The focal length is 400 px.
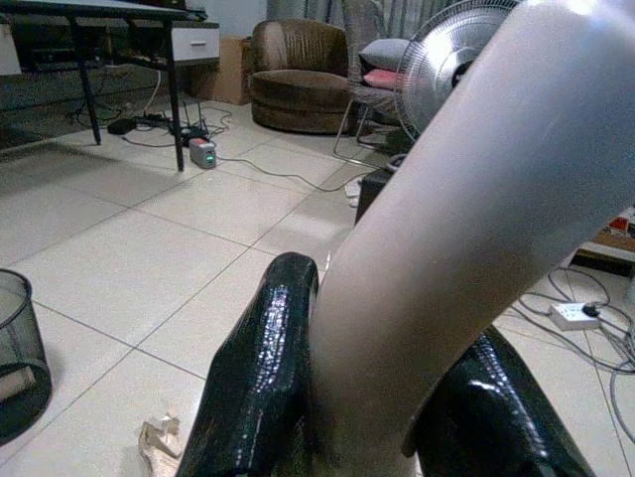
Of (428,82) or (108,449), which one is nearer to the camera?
(108,449)

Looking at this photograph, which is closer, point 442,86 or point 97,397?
point 97,397

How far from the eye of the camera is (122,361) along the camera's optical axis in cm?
89.3

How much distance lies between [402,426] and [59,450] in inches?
35.05

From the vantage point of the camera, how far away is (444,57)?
3.697 ft

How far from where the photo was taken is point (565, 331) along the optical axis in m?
1.101

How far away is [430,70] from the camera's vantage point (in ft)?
3.759

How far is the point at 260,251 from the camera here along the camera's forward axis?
4.274ft

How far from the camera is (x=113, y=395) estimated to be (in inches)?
32.37

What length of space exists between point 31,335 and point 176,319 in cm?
32.7

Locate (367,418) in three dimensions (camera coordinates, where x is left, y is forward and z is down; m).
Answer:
(-0.008, 0.061, 0.028)

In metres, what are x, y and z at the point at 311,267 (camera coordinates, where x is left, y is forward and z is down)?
(0.001, 0.079, 0.006)

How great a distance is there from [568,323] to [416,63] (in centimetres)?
84.5

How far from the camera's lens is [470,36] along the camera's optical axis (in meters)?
1.094

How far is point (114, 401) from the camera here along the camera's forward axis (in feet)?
2.656

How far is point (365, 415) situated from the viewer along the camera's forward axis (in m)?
0.061

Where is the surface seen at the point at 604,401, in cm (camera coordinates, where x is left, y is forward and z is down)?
(-64.9, 90.9, 37.5)

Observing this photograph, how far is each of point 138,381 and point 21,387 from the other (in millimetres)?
204

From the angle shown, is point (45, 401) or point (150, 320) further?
point (150, 320)

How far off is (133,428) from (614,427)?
982 millimetres

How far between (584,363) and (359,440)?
118.4 centimetres
